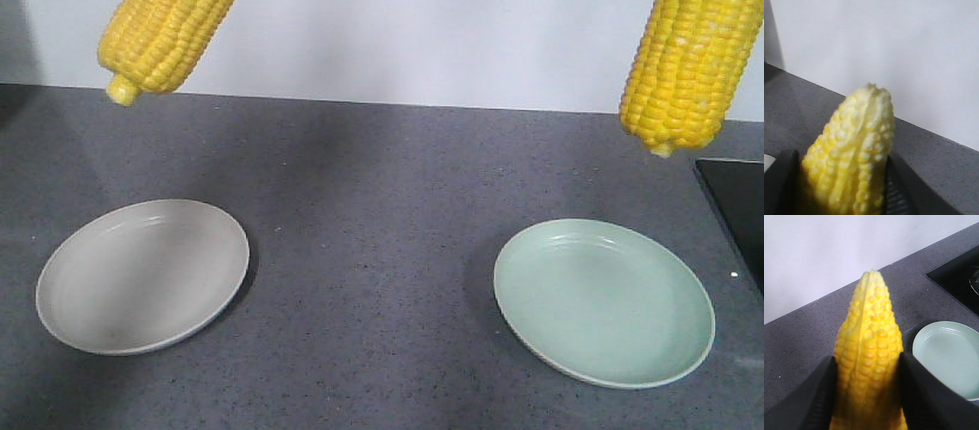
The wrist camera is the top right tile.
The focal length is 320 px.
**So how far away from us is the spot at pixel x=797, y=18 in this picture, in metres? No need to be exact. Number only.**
0.80

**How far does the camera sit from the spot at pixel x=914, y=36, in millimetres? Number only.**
611

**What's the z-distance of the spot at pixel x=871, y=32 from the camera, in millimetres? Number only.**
671

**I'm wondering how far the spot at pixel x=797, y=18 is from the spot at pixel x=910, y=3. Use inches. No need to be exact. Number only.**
14

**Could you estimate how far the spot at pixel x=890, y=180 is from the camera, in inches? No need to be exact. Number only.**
4

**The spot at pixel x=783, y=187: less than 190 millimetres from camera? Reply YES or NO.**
YES

